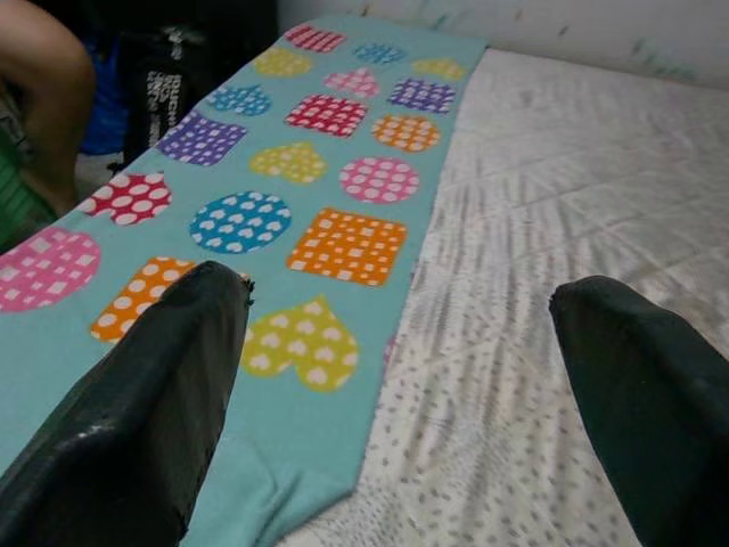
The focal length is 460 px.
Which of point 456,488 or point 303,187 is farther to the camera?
point 303,187

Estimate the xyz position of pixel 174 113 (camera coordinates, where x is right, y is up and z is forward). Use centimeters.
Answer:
(-46.6, 38.4, 114.2)

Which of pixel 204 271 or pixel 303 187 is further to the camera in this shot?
pixel 303 187

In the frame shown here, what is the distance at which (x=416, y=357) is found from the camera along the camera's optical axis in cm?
50.2

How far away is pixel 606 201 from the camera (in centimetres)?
74.8

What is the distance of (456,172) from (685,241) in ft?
1.159

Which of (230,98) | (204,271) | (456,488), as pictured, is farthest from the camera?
(230,98)

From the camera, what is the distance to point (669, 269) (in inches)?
25.05

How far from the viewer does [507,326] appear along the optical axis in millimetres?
541

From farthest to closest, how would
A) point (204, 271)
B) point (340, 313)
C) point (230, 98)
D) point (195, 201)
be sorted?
point (230, 98) > point (195, 201) > point (340, 313) > point (204, 271)

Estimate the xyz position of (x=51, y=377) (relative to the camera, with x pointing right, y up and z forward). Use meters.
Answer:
(-0.304, -0.105, 0.452)

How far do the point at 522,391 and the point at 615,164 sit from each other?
0.554 m

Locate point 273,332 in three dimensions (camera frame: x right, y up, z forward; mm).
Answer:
(-99, -69, 511)

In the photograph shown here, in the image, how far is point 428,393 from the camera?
47.0 cm

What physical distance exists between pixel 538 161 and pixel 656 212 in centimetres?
20.5

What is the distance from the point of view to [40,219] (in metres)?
1.064

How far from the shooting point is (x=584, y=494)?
409 millimetres

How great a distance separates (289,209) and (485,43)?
0.855m

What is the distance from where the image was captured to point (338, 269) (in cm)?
59.1

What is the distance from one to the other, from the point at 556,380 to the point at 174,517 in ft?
1.605

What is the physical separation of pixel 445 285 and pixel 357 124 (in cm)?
42.0

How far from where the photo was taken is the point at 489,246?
644 millimetres

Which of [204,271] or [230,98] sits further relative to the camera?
[230,98]
